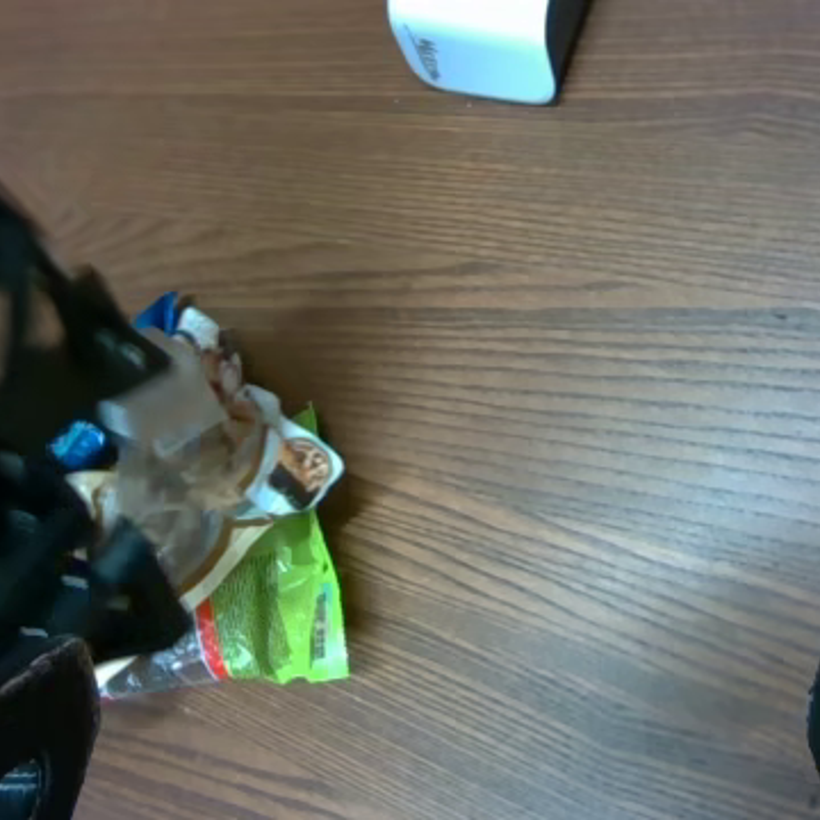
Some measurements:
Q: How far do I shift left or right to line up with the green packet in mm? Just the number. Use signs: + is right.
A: -95
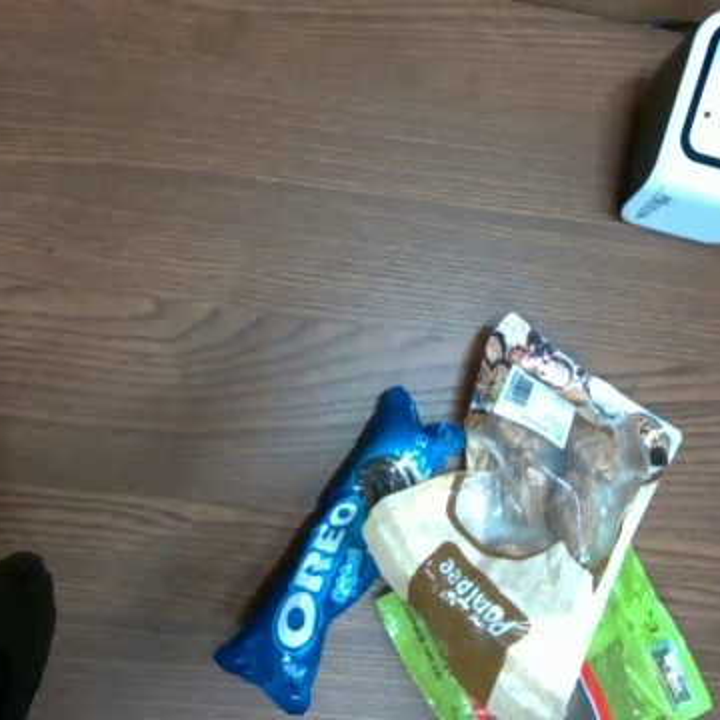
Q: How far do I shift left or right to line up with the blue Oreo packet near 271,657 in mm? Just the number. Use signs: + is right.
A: -64
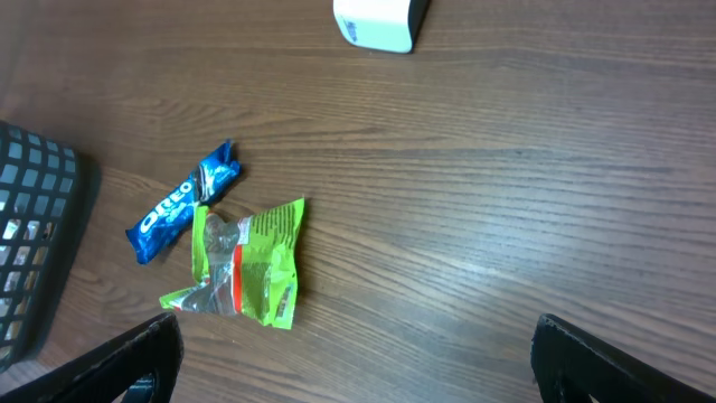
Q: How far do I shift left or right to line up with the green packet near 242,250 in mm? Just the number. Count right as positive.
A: -119
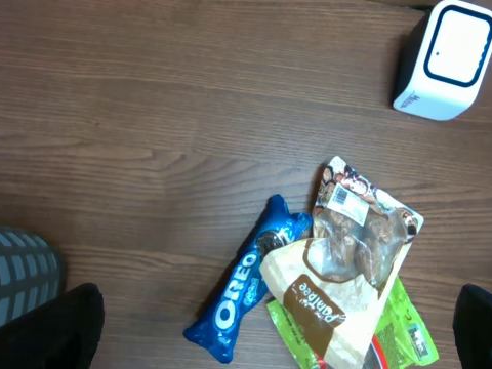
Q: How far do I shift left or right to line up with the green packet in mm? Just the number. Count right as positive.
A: 155
